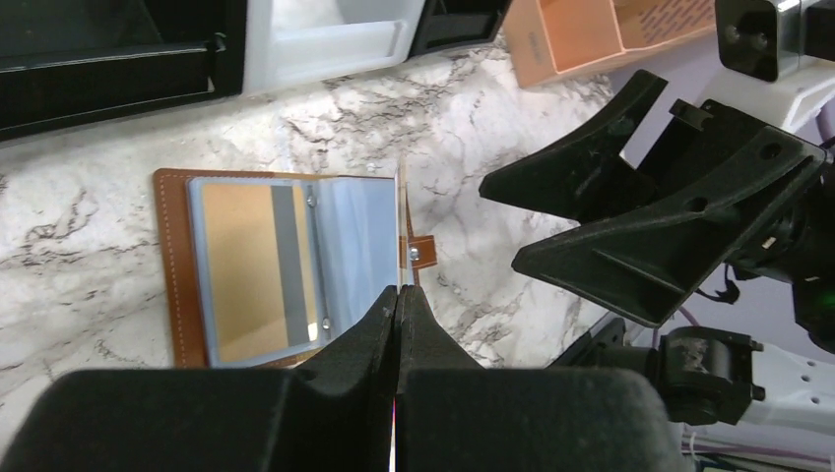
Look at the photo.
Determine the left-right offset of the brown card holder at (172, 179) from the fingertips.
Probably 10.8 centimetres left.
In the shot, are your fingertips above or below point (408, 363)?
In the shot, the fingertips are above point (408, 363).
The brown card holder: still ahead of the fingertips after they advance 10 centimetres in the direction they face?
nope
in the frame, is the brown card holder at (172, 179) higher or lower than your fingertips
In the frame, the brown card holder at (172, 179) appears higher than the fingertips.
